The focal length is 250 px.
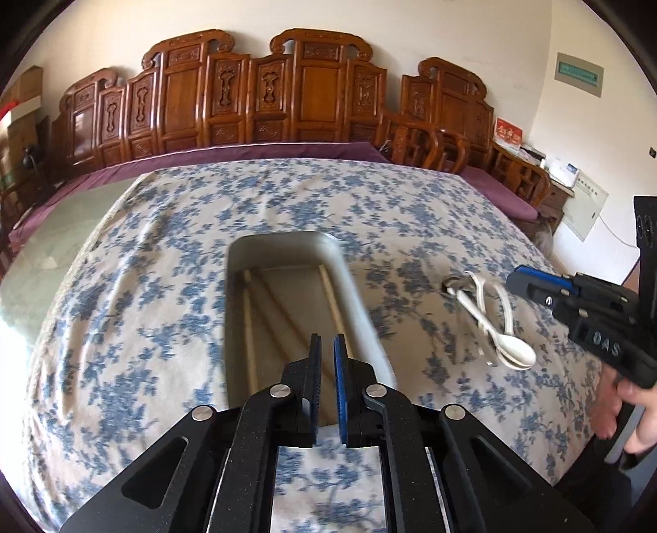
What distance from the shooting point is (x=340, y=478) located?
0.514ft

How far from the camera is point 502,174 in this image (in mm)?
1210

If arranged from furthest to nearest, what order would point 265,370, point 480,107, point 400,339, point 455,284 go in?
point 480,107 > point 455,284 > point 400,339 > point 265,370

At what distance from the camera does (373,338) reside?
0.20 meters

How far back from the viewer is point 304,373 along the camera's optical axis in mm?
93

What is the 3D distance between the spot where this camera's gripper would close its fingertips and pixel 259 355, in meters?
0.13

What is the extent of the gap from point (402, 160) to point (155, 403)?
3.665ft

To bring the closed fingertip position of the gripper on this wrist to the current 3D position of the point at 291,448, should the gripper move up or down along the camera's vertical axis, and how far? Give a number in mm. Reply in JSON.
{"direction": "down", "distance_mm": 105}

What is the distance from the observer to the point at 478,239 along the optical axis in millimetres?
440

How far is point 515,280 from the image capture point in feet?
0.50

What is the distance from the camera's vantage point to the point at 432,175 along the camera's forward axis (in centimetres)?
67.0

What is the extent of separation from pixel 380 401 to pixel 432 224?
445mm

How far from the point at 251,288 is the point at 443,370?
23.4 centimetres

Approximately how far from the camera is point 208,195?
0.44 metres

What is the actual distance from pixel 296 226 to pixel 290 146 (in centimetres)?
84.4

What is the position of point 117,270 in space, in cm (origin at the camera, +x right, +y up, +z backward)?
(-31.1, 1.2, -27.7)

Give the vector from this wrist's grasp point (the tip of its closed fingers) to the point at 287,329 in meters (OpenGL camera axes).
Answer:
(-0.042, -0.018, -0.125)

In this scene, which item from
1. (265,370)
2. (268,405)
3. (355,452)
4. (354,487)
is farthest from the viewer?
(265,370)

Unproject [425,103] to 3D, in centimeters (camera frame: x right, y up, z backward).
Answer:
(55.1, 100.2, -110.2)

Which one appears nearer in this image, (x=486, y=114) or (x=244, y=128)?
(x=244, y=128)

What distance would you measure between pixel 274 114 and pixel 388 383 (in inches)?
50.08

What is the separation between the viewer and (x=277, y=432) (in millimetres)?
67

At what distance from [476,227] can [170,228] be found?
0.60m

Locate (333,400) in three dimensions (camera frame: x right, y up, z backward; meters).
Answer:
(0.004, -0.109, -0.209)

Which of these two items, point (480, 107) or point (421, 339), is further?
point (480, 107)

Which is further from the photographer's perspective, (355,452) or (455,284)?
(455,284)

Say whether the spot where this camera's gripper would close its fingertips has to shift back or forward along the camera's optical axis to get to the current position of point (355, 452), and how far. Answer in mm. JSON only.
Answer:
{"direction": "forward", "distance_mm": 44}
